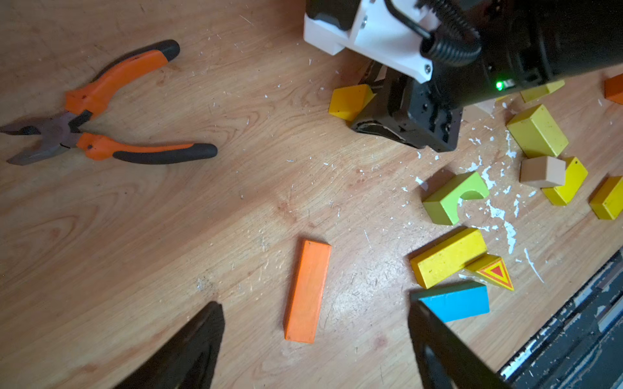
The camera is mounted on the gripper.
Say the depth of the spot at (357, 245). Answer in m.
0.241 meters

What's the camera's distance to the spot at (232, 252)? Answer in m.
0.217 meters

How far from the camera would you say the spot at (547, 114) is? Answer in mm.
269 millimeters

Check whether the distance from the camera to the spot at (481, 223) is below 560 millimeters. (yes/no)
Yes

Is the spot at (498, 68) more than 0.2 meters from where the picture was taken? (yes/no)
No

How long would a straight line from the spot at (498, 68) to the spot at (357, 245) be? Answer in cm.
18.0 centimeters

